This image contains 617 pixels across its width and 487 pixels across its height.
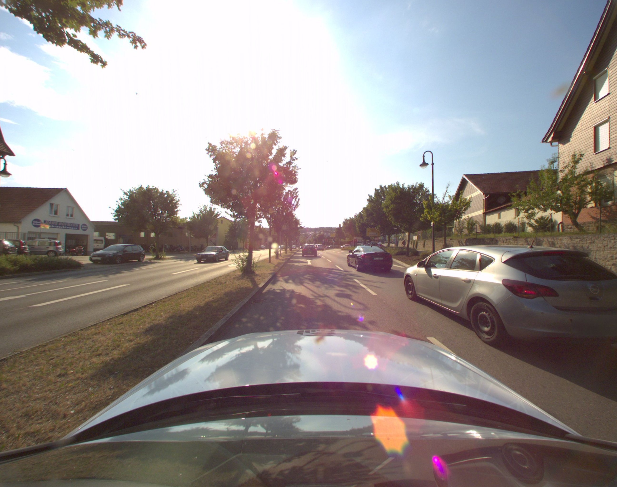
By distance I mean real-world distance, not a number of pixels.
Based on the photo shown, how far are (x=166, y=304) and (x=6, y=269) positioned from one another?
1239 centimetres

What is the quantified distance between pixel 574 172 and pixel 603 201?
7.22 ft

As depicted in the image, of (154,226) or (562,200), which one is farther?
(154,226)

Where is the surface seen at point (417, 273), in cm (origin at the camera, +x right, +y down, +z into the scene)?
(253, 75, 557)

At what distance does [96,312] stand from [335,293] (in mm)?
5925

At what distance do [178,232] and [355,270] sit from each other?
48.9 m

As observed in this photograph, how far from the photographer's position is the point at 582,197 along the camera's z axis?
12235 mm

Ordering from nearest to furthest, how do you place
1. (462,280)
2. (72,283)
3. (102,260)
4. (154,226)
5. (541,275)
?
(541,275), (462,280), (72,283), (102,260), (154,226)

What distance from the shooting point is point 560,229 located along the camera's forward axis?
16017mm

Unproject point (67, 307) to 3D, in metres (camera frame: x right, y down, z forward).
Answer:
(-6.10, 1.60, 5.75)

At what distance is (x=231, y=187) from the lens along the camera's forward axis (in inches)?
310

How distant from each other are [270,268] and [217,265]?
5.53 metres

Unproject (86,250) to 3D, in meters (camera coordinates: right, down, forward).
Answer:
(-30.18, 1.08, 30.71)

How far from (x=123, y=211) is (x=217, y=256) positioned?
31.2 feet

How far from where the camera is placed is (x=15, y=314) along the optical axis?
5.13 meters

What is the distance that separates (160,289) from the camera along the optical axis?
777cm

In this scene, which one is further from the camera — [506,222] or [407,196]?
[506,222]

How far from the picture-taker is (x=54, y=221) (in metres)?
26.1

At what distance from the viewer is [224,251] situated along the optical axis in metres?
21.6

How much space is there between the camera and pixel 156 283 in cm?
913

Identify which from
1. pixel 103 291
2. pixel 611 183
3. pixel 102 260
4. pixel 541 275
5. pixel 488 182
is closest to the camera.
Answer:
pixel 541 275

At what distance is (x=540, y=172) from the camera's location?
592 inches

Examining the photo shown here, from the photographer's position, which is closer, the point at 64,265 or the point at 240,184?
the point at 240,184
